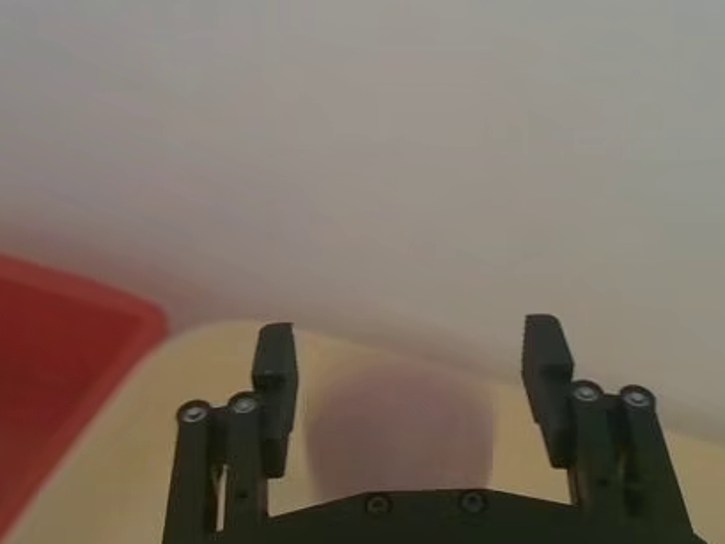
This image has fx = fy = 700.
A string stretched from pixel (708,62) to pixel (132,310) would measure 27.0 centimetres.
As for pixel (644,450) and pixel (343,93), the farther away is pixel (343,93).
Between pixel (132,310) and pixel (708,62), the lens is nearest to pixel (708,62).
